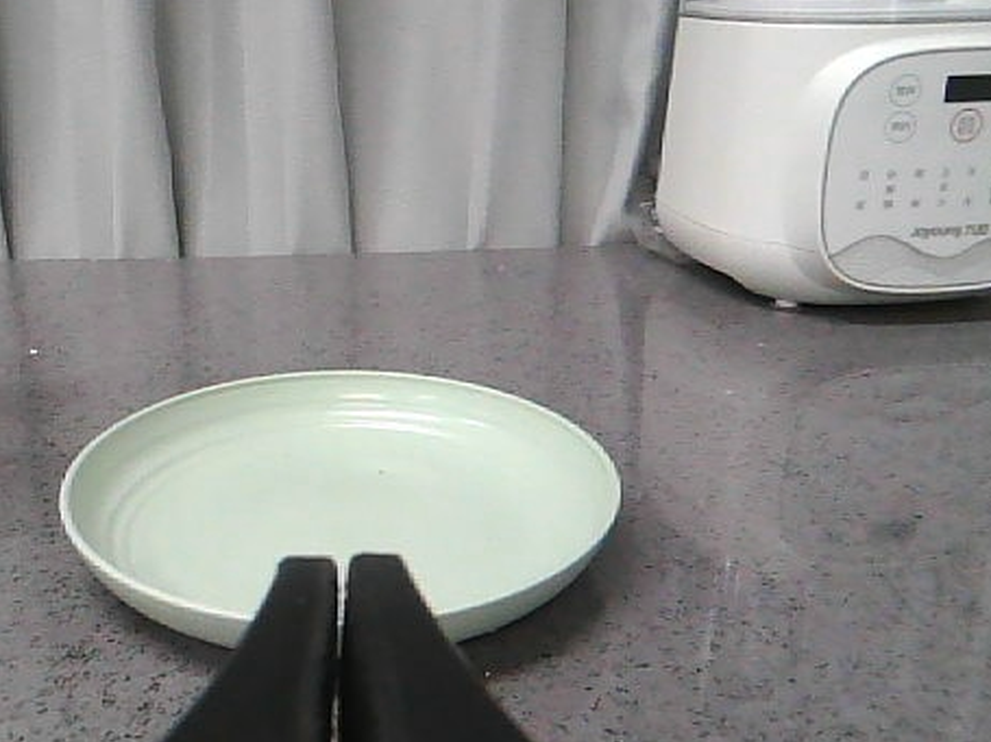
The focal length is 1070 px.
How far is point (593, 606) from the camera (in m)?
0.355
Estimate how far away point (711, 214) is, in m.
0.657
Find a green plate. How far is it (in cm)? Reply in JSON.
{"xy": [303, 475], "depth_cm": 42.9}
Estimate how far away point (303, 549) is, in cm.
37.8
